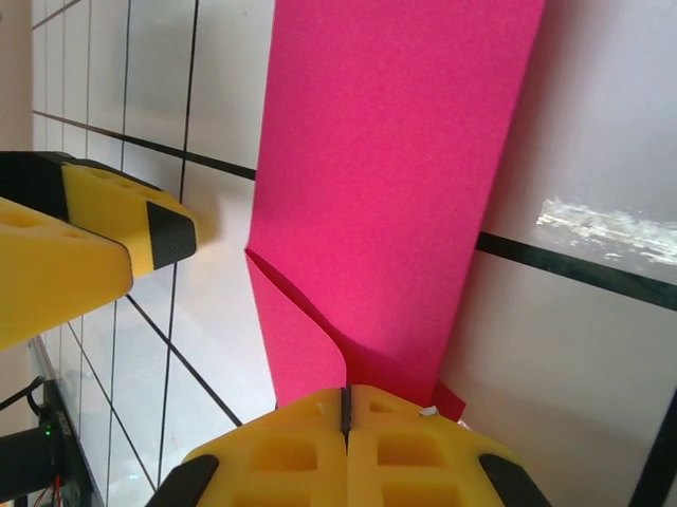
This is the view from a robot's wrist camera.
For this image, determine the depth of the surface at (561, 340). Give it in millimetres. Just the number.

79

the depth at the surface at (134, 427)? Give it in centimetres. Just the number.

27.5

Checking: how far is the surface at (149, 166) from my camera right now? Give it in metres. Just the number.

0.236

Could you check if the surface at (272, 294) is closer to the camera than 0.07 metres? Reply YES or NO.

NO.

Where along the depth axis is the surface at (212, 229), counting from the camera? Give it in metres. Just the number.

0.182

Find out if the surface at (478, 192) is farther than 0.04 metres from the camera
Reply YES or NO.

YES.

